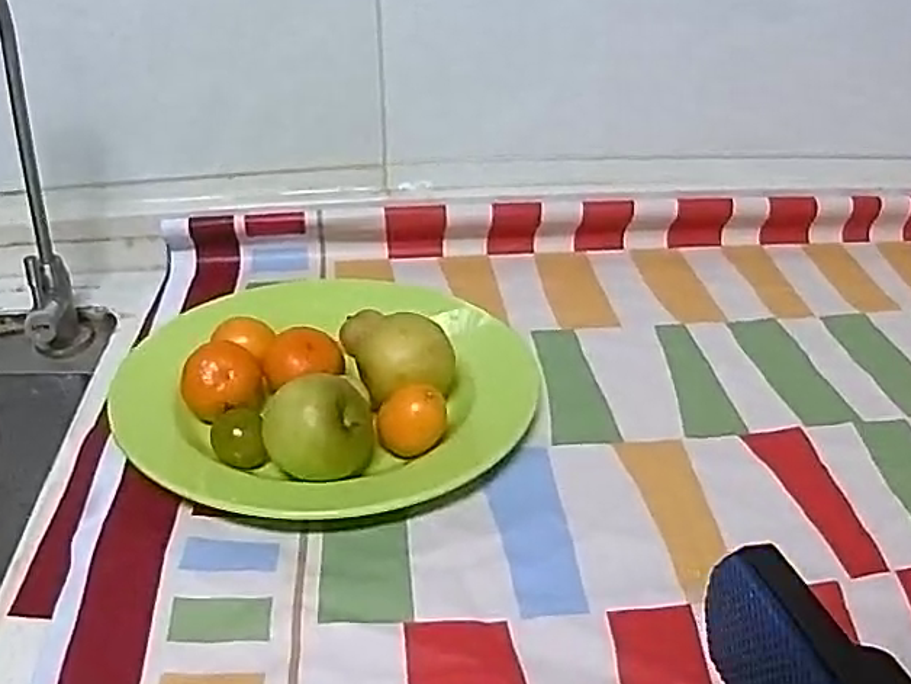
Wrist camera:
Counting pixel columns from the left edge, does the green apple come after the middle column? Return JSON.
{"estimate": "no"}
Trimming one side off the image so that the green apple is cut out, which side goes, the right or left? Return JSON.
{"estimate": "left"}
